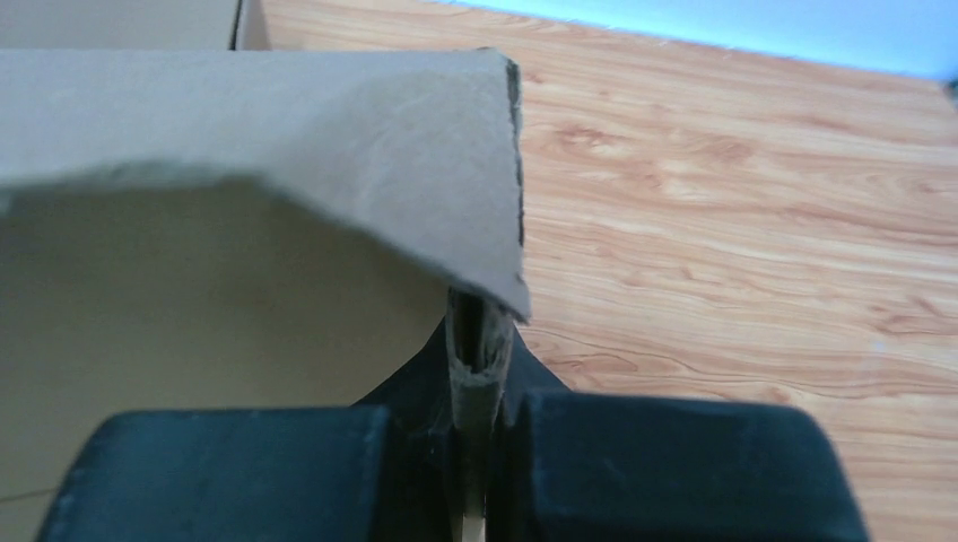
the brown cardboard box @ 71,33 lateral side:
left
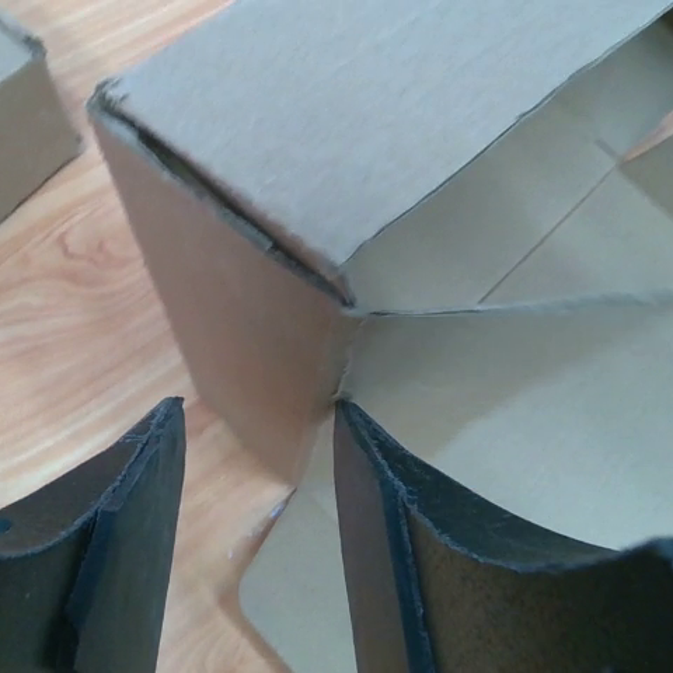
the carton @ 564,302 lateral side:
right
